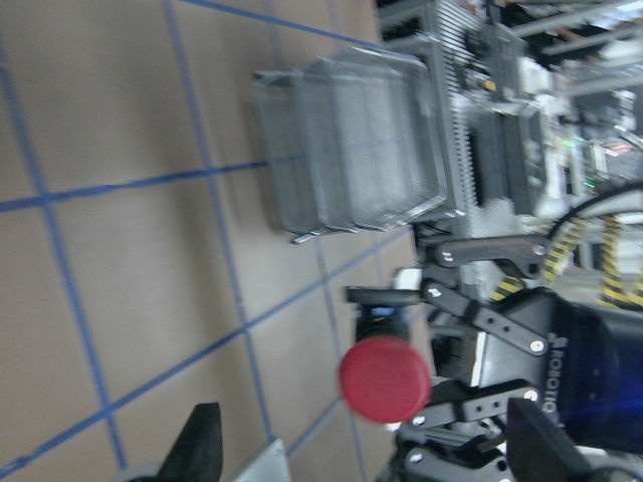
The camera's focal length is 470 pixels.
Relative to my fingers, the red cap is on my right.
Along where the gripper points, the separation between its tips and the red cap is 49 millimeters.
